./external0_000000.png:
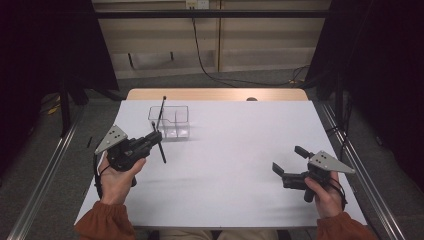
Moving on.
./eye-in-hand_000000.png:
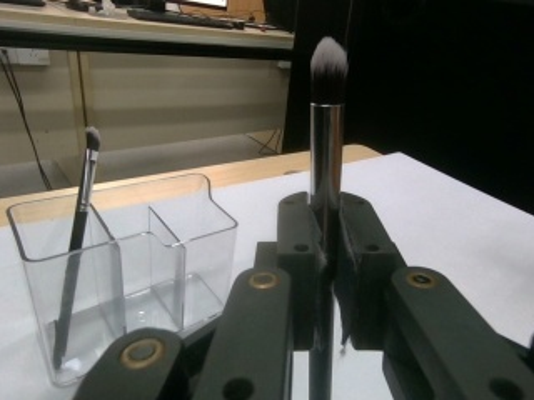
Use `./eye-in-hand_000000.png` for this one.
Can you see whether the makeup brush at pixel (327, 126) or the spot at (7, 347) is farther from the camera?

Looks like the spot at (7, 347).

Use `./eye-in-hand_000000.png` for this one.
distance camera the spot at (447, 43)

117.7cm or so.

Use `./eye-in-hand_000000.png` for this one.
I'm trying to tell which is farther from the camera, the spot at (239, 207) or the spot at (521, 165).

The spot at (521, 165) sits farther back.

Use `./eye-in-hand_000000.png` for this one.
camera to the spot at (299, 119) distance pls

154.6cm from the camera.

